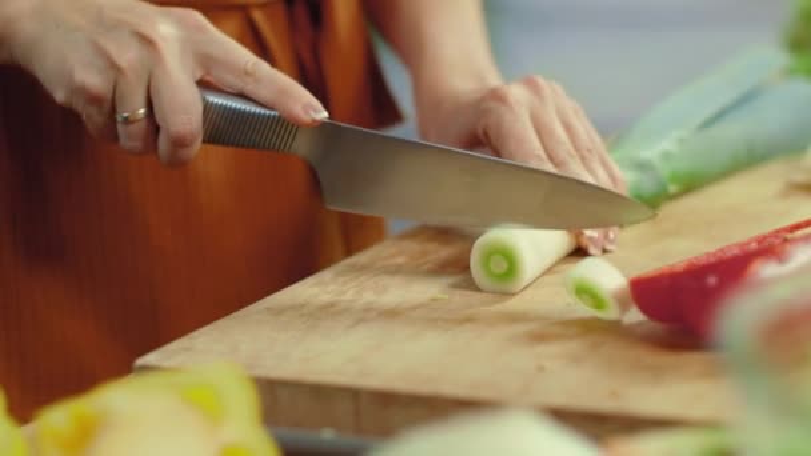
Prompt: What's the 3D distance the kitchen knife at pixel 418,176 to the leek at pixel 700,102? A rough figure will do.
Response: I'd say 37 centimeters.

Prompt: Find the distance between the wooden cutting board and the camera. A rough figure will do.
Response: It's about 93 centimeters away.

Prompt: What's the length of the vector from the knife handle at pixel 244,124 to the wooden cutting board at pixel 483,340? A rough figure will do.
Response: Around 20 centimeters, point to point.

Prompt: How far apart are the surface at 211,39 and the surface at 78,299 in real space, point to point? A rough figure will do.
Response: Estimated: 24 centimeters.

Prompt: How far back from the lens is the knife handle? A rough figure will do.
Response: 102 centimeters or so.

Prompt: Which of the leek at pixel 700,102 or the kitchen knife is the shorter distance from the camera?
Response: the kitchen knife

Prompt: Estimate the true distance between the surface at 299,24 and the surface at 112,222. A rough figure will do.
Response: ~18 centimeters

